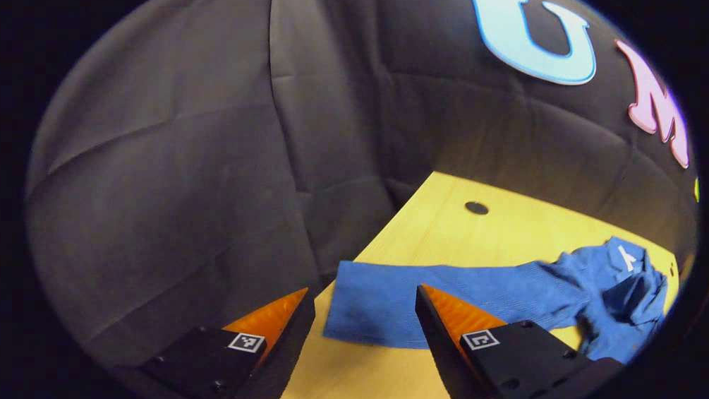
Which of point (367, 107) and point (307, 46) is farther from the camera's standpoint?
point (367, 107)

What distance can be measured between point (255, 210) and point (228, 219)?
0.211 ft

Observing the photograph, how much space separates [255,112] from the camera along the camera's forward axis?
0.38 metres

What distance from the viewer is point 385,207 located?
0.65 m

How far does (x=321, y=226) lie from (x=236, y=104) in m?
0.38

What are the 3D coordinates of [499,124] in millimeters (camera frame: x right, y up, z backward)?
(295, 180, -373)

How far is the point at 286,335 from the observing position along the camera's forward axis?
87mm

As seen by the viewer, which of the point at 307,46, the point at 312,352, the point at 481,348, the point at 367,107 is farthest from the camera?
the point at 367,107

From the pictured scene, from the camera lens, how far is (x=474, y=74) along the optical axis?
0.34m

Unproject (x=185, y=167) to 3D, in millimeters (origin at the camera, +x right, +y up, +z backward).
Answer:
(-309, 71, -325)

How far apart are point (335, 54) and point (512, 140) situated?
436 millimetres

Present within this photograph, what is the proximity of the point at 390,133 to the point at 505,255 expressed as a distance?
40.9 centimetres

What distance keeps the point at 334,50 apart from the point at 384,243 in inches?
18.62

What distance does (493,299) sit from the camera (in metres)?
0.23

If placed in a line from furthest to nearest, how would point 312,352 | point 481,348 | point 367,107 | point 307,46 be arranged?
point 367,107 → point 307,46 → point 312,352 → point 481,348

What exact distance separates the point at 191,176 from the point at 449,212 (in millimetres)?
518

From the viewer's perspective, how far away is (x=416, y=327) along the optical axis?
8.22 inches

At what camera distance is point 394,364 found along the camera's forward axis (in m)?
0.17

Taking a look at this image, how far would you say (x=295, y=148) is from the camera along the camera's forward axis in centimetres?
45.8

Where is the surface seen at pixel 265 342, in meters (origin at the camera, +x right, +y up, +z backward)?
(-0.039, -0.068, -0.073)

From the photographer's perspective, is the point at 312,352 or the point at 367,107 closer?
the point at 312,352

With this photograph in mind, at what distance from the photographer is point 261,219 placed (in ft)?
1.50
